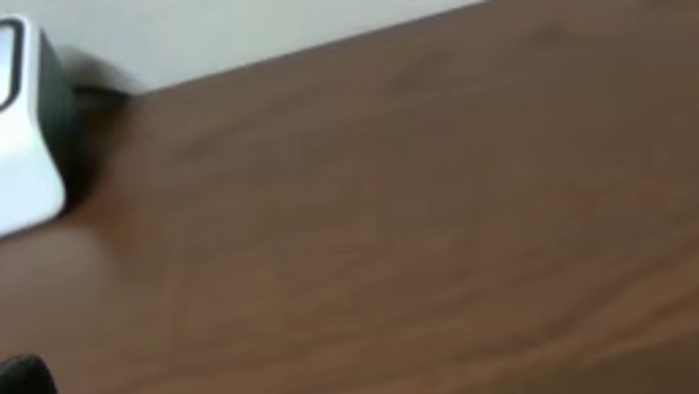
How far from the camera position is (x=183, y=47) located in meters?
0.621

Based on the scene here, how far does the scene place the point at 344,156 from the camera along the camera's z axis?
48.4cm

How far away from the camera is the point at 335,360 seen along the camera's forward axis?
0.357m

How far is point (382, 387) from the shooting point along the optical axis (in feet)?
1.101

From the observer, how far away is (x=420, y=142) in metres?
0.470

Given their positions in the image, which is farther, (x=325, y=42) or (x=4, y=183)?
(x=325, y=42)

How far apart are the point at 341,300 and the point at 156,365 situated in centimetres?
8.0

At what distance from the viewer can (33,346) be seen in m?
0.431

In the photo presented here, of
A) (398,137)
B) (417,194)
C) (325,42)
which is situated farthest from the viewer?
(325,42)

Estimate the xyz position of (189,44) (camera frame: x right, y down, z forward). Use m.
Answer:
(-0.106, -0.105, 0.620)

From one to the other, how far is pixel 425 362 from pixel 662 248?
4.11 inches

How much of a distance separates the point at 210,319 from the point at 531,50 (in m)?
0.246

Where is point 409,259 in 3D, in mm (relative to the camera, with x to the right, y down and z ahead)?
(28, 27, 392)

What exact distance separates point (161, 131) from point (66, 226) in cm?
9.2

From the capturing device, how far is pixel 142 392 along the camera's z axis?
14.92 inches

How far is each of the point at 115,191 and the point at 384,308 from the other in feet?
0.720

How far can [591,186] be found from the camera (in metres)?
0.392

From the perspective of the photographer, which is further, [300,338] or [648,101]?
[648,101]

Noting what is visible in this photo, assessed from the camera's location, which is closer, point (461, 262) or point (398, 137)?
point (461, 262)

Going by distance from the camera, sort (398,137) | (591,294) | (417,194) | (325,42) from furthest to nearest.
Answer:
1. (325,42)
2. (398,137)
3. (417,194)
4. (591,294)

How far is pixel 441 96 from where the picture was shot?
0.505 metres

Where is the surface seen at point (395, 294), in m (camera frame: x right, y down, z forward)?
(0.021, 0.040, 0.377)

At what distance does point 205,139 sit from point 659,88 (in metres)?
0.270
